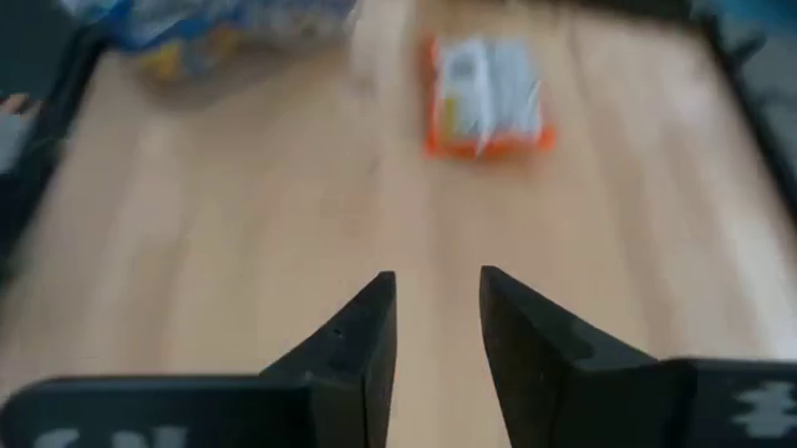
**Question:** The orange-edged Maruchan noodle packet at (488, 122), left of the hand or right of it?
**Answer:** Right.

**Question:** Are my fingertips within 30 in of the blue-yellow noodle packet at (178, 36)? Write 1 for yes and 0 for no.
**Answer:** 1

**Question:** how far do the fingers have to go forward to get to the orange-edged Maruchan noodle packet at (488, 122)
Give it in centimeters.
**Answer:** Around 27.8 cm.

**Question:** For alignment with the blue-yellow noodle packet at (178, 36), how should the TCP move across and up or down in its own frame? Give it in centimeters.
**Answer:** Left 17.5 cm, then up 8.2 cm.

